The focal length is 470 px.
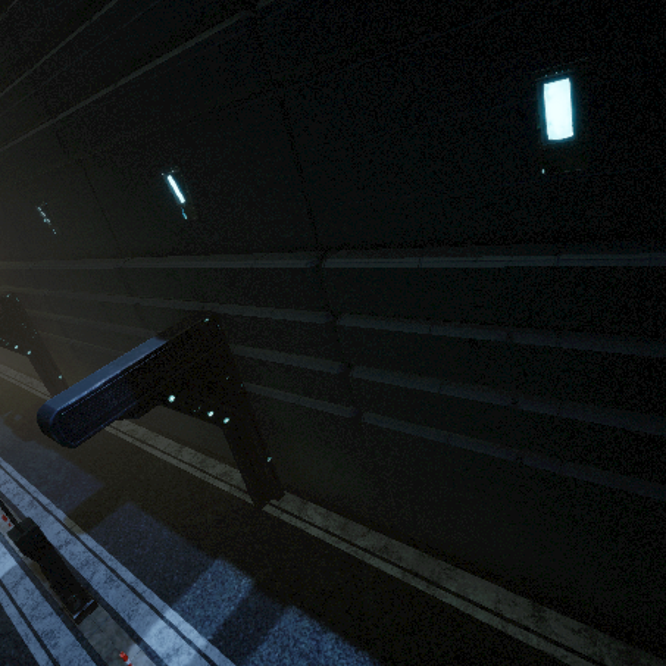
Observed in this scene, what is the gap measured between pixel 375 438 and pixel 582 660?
4.22 meters

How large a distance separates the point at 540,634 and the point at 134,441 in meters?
12.2

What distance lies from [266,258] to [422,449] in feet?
13.1

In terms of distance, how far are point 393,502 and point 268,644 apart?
3.36 meters

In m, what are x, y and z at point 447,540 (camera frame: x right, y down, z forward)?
(2.05, 3.78, 8.67)

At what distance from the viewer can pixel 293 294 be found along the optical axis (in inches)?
297

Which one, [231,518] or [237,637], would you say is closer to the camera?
[237,637]

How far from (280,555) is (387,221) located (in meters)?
7.23

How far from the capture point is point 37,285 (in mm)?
14663

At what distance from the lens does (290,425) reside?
9543 mm

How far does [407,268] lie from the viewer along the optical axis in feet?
19.9

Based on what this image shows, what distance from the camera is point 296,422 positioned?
936cm

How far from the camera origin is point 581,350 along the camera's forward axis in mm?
5305

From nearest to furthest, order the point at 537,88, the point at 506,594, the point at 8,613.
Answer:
the point at 537,88 → the point at 506,594 → the point at 8,613

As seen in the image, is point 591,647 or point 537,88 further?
point 591,647

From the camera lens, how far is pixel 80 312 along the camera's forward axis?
13.5 meters

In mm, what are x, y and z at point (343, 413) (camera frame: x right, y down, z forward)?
(155, 1441, 8347)

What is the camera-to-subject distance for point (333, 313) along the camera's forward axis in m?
7.54

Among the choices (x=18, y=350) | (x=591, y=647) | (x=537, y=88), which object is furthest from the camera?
(x=18, y=350)

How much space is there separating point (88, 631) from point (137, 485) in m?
4.23

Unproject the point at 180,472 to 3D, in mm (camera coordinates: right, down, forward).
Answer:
(-4335, 3949, 12779)

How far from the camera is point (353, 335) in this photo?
23.6ft

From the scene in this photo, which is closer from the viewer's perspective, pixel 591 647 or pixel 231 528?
pixel 591 647
